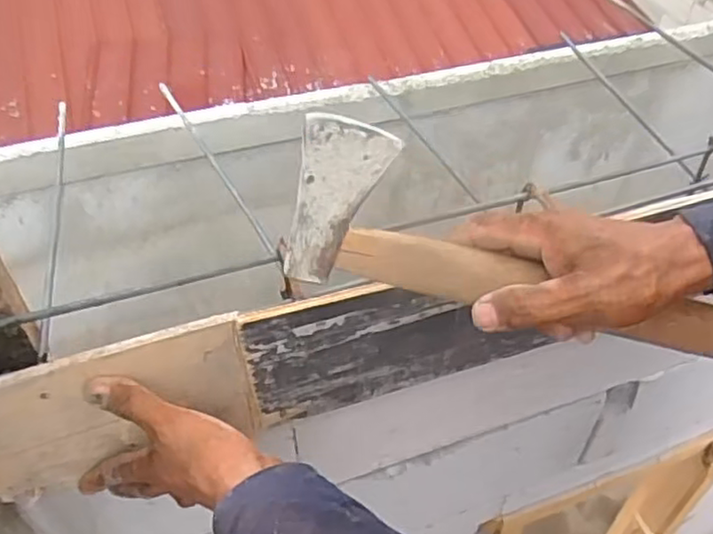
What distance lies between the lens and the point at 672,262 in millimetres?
381

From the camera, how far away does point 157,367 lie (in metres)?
0.468

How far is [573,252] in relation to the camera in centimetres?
38.4

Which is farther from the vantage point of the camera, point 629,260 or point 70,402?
point 70,402

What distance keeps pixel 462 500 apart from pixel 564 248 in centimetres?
59.8

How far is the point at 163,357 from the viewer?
46.5 cm

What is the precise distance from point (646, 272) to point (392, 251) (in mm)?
150

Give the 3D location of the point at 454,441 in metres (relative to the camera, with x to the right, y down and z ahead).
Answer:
(0.111, 0.197, 0.745)

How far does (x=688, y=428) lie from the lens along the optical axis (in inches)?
39.98

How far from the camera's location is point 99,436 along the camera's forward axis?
0.498 meters

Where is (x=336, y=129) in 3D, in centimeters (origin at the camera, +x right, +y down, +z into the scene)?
(-1.1, -8.0, 38.9)

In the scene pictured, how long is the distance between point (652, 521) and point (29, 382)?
1.323m

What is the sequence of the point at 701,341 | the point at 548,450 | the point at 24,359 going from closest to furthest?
the point at 701,341 → the point at 24,359 → the point at 548,450

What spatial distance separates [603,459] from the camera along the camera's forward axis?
0.956 m

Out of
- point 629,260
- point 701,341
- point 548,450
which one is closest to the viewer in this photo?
point 629,260

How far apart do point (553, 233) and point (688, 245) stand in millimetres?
79

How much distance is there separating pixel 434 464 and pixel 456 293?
1.353 ft

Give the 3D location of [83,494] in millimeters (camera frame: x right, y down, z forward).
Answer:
(-214, 179, 532)

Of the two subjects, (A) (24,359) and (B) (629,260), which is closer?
(B) (629,260)

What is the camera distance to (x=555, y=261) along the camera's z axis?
15.47 inches

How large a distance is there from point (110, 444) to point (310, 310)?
0.187 meters

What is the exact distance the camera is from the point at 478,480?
85.6 cm

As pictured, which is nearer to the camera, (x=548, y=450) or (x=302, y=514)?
(x=302, y=514)
